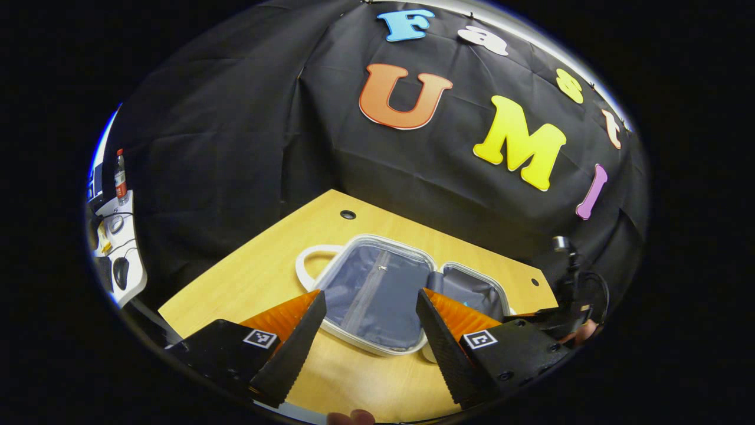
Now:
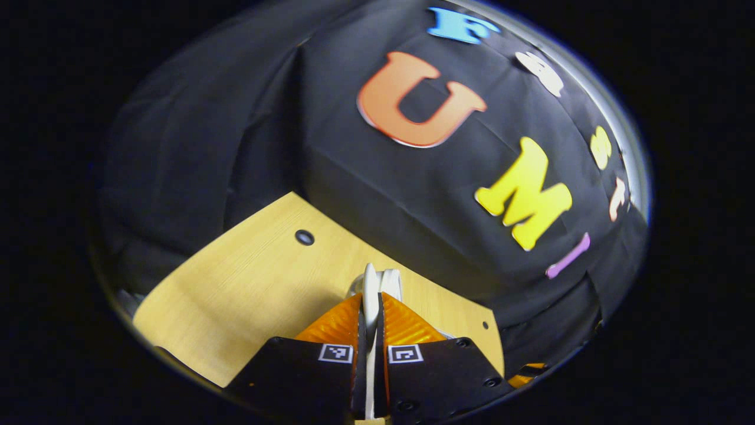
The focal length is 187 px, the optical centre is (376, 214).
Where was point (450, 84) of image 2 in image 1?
[419, 76]
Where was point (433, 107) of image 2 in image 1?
[414, 96]
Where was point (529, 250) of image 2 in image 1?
[547, 190]
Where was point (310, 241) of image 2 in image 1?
[352, 217]
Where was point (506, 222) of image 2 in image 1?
[511, 167]
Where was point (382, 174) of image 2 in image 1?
[396, 155]
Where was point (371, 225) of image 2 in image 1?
[401, 198]
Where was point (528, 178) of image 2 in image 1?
[512, 126]
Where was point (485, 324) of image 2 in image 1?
[534, 282]
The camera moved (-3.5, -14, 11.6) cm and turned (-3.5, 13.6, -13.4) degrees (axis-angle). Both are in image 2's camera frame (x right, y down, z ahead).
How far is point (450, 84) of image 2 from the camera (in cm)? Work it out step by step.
Same point in image 1: (419, 76)
Lens distortion: too large to triangulate
Estimated depth ≈ 35.2 cm
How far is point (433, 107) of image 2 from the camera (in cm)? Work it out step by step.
Same point in image 1: (414, 96)
Lens distortion: too large to triangulate
Estimated depth ≈ 39.1 cm
